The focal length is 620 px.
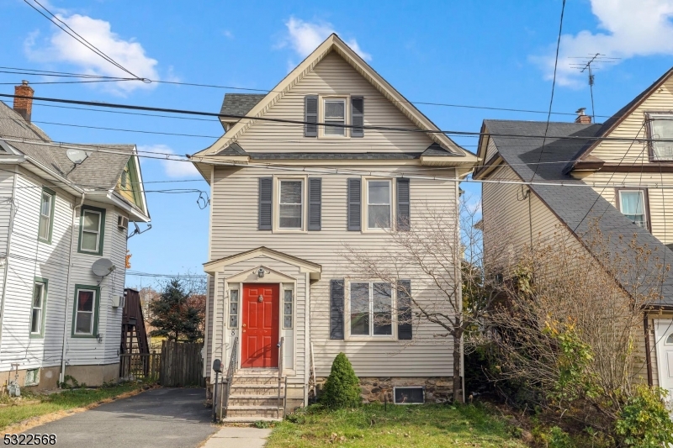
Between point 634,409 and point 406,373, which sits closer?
point 634,409

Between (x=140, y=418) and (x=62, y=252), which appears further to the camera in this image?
(x=62, y=252)

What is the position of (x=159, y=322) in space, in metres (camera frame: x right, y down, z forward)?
(-7.32, 4.07, 25.48)

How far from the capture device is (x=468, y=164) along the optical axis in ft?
51.7

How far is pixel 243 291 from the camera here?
47.6ft

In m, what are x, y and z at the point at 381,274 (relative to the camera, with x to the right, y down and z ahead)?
(1.10, 1.24, 15.09)

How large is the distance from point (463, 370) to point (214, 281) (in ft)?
20.7

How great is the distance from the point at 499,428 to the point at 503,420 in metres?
0.77

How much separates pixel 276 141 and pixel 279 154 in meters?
0.37

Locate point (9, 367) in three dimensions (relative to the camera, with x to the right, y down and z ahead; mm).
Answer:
(-8301, 3654, 15664)

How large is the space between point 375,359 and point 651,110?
1117 centimetres

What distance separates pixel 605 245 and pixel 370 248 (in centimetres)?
543

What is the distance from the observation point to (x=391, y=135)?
1611cm

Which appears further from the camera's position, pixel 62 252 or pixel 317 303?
pixel 62 252

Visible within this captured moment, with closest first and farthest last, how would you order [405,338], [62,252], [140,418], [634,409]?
[634,409] < [140,418] < [405,338] < [62,252]

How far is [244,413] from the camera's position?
12.7 m

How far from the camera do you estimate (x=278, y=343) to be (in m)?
14.3

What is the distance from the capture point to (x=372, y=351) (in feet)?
49.8

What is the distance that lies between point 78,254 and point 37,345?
3244 mm

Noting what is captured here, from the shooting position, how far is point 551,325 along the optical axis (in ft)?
35.4

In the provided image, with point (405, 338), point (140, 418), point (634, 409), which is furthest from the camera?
point (405, 338)

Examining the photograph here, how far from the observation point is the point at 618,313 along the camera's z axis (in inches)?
423

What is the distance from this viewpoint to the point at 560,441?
9.85m
